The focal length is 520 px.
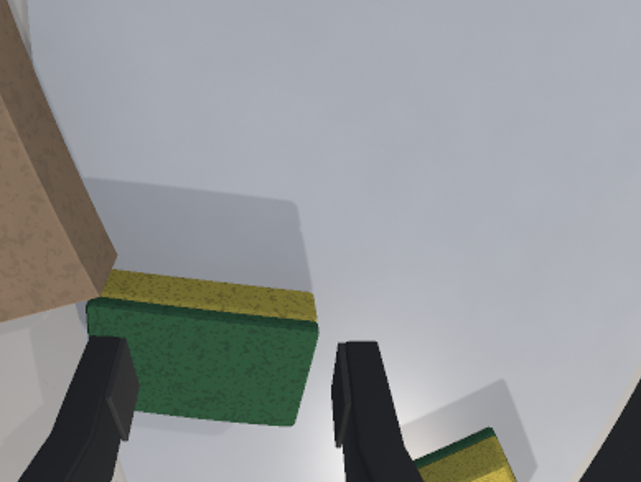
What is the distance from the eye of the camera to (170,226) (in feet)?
0.62

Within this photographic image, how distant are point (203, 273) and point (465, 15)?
0.14m

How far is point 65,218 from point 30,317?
0.08 metres

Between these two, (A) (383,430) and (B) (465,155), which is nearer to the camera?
(A) (383,430)

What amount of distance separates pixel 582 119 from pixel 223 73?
138 mm

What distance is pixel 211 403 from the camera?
20.2 centimetres

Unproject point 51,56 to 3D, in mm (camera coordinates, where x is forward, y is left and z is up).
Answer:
(152, 91, 64)

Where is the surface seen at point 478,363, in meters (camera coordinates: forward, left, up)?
(0.243, -0.079, -0.060)

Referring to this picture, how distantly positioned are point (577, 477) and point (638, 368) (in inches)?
4.37

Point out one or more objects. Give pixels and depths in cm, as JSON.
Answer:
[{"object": "sponge", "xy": [211, 345], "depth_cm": 18.7}]

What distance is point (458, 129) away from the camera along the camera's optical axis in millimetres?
182

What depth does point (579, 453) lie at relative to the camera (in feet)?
0.99

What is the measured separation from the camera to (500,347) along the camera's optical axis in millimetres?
239

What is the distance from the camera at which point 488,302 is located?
0.22 m

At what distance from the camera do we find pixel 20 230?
0.495 ft

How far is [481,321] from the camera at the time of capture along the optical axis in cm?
22.9
